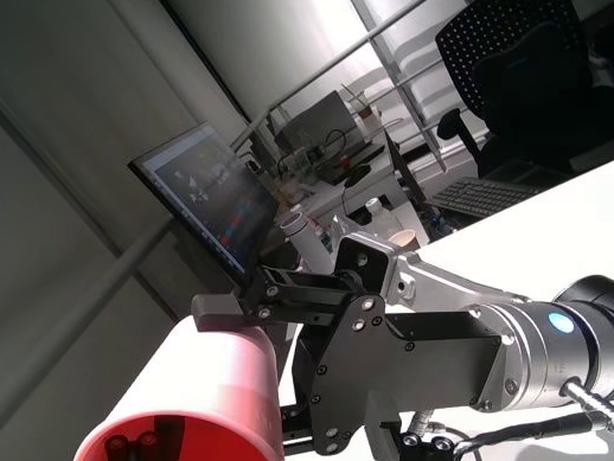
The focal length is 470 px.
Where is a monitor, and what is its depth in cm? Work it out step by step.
Location: (212, 207)
Edges: (166, 143), (261, 245)
Apparent size = sqrt((261 - 166)^2 + (245 - 143)^2) = 139 px
Actual size ≈ 37.1 cm
Depth = focal length * actual size / apparent size = 470 * 37.1 / 139 = 125.4 cm
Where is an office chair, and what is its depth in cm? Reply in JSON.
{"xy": [522, 78], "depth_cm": 167.0}
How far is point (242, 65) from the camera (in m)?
2.86
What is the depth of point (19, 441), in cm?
88.2
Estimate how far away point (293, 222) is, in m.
1.19
